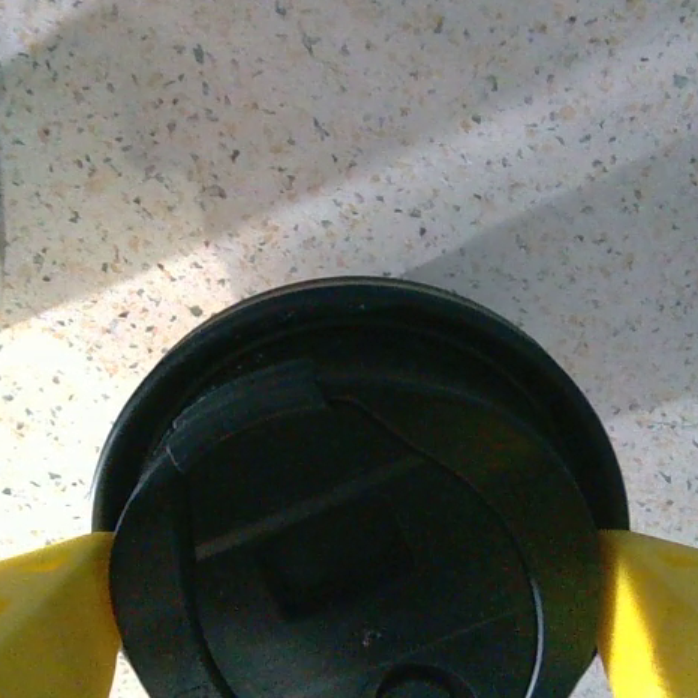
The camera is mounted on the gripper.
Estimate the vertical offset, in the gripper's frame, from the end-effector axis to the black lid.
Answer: up by 15 millimeters
